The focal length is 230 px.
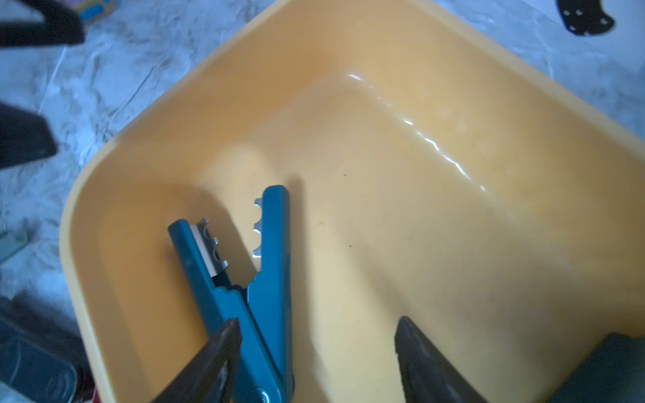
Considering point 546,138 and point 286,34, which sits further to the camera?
point 286,34

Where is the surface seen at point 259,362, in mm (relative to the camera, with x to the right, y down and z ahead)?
(-37, 89, 134)

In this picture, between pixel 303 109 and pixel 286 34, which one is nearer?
pixel 286 34

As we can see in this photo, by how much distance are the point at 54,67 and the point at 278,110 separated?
0.34 m

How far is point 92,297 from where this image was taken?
0.12 m

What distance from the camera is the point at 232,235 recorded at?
0.609ft

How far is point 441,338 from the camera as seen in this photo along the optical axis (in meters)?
0.15

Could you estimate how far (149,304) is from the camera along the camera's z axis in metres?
0.14

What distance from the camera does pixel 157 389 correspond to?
118 mm

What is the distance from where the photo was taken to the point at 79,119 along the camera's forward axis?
0.26 m

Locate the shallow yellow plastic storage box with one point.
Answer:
[384,51]

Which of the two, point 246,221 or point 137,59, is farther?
point 137,59

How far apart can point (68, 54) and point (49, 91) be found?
53mm

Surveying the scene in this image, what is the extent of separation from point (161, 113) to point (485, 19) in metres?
0.27

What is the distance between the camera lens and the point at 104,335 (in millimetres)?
114

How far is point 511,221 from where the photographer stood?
15.9cm

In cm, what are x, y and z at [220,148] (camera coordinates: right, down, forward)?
(-8.6, -4.2, 18.9)

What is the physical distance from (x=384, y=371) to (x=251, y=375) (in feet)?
0.28
